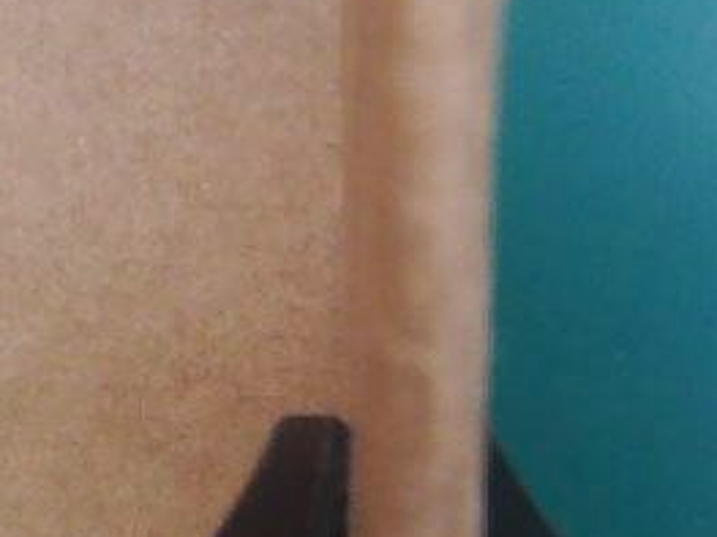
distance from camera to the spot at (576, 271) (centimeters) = 35.6
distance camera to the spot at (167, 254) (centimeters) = 18.1
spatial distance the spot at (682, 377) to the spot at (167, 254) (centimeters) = 19.5
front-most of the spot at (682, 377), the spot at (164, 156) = spot at (164, 156)
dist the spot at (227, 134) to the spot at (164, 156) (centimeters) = 0.9
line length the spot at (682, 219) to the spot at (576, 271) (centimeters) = 3.1
